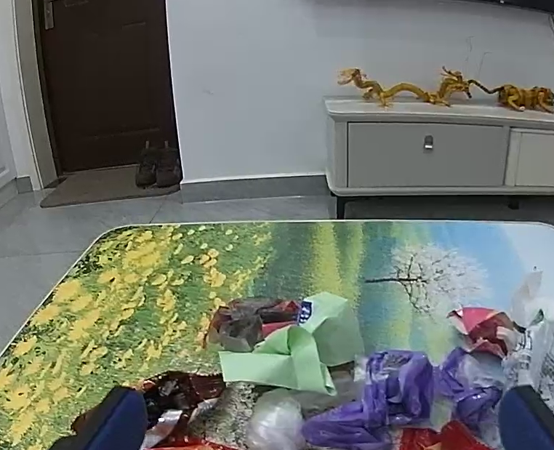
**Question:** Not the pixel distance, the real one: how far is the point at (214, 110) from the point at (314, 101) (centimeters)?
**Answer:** 39.3cm

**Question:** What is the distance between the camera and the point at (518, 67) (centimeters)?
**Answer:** 154.0cm

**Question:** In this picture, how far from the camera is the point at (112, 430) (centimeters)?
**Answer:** 8.7cm

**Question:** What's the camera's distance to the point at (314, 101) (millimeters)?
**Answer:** 1673mm

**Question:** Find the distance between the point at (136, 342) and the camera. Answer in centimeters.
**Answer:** 35.4cm

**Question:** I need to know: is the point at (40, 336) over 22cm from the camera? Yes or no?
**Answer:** yes

